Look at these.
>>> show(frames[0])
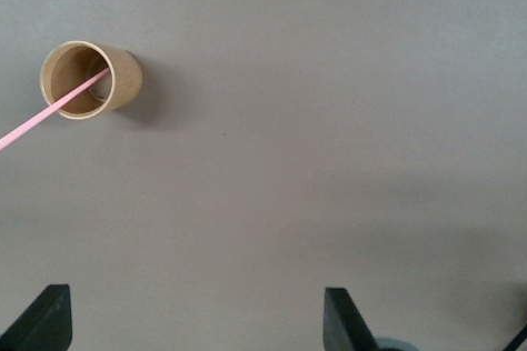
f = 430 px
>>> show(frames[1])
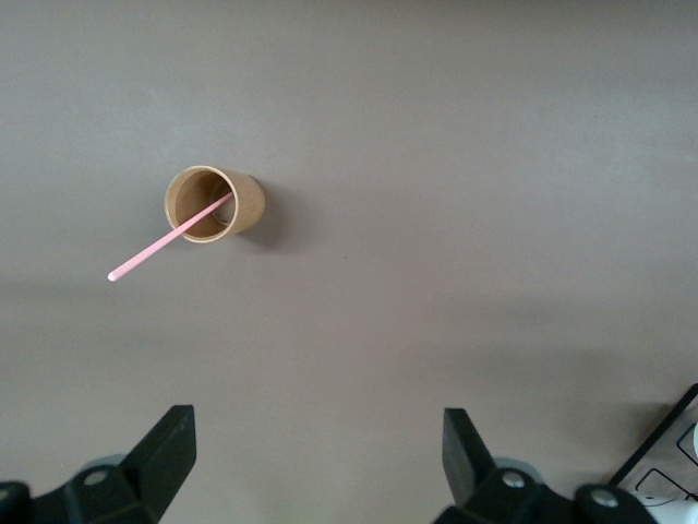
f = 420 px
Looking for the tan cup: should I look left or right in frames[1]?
left
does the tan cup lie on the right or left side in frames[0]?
left
